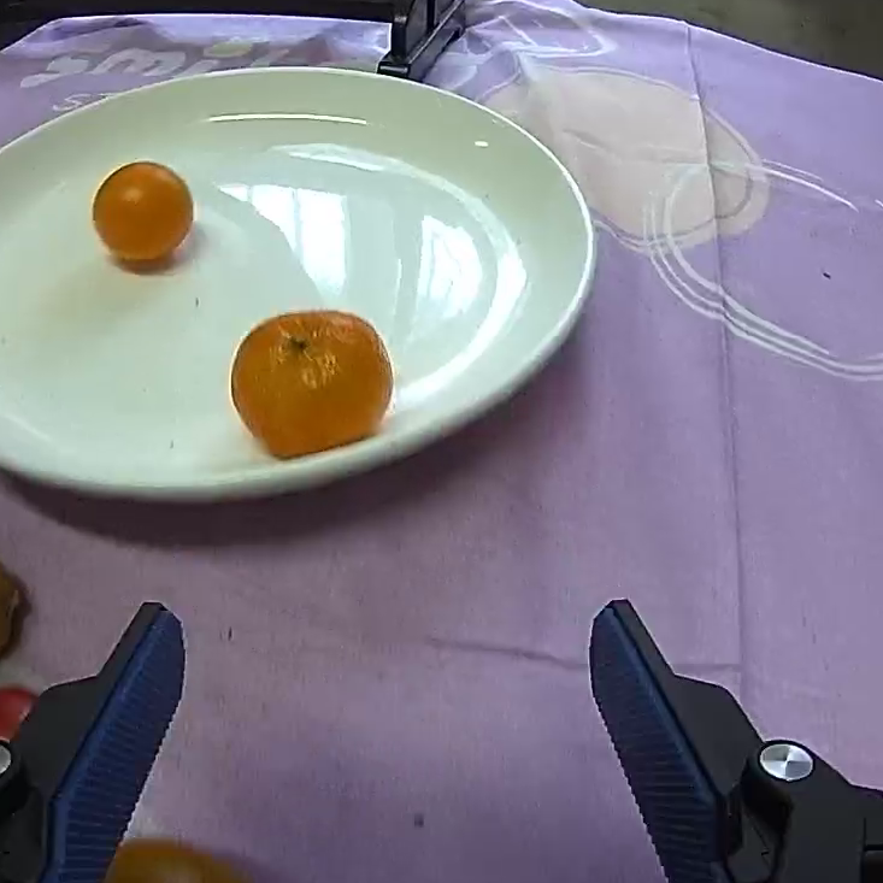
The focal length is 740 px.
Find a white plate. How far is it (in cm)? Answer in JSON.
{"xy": [382, 199], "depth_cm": 29.7}
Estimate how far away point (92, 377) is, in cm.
23.0
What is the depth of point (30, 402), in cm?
22.0
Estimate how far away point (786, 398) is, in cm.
23.1
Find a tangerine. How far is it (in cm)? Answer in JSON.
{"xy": [308, 372], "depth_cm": 18.7}
